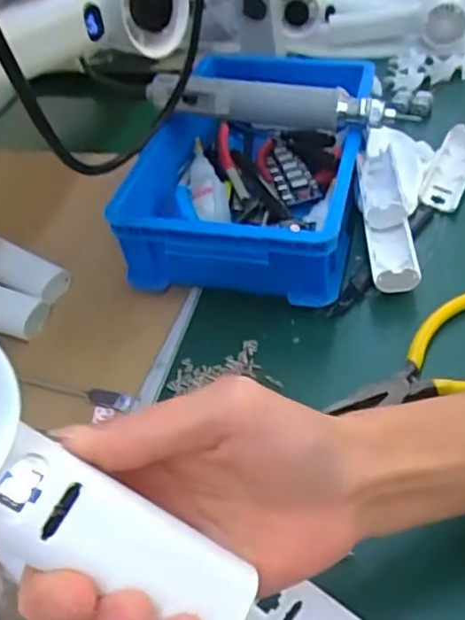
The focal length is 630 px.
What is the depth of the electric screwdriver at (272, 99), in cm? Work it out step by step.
Opposite edges: (146, 95), (429, 116)
Physical size parallel to the image plane ≈ 22.8 cm
Size in pixels = √((429 - 146)² + (116 - 95)²) = 284 px
Depth = focal length × physical size / size in pixels = 630 × 22.8 / 284 = 50.6 cm
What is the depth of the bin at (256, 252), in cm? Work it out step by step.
Opposite edges: (104, 210), (350, 210)
Physical size parallel to the image plane ≈ 21.4 cm
Size in pixels = 350 - 104 = 246 px
Depth = focal length × physical size / size in pixels = 630 × 21.4 / 246 = 54.8 cm
